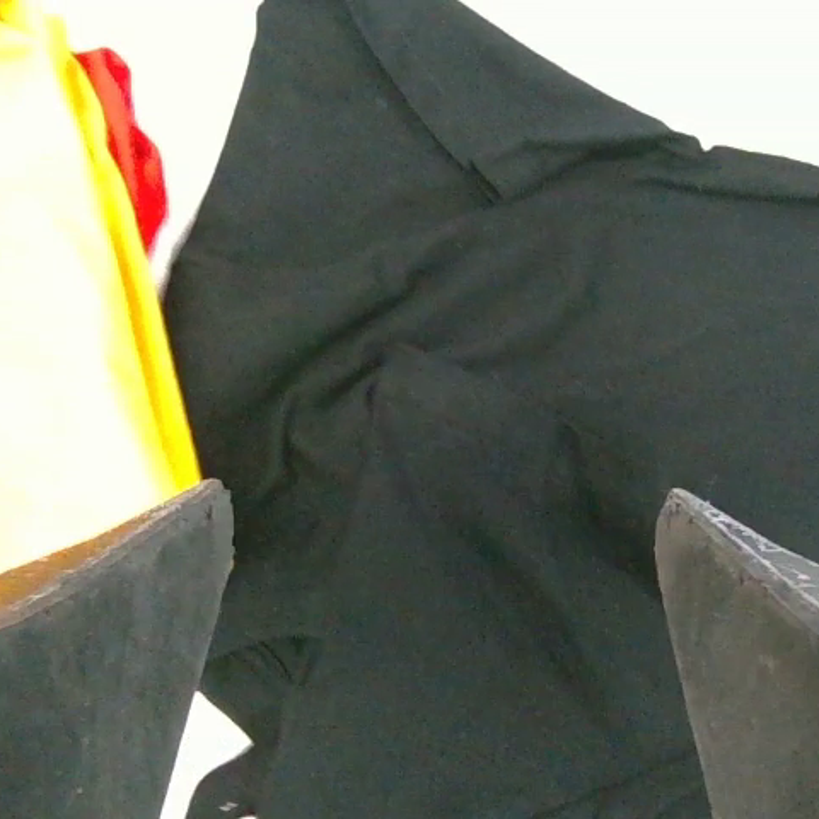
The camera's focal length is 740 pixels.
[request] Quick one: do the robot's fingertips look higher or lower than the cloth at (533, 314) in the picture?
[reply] The robot's fingertips are lower in the picture.
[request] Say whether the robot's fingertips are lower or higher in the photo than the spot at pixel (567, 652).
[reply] The robot's fingertips are higher in the photo.
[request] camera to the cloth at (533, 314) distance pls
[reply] The cloth at (533, 314) sits about 0.31 m away.
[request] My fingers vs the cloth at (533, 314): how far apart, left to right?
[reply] From here, 0.03 m to the right.
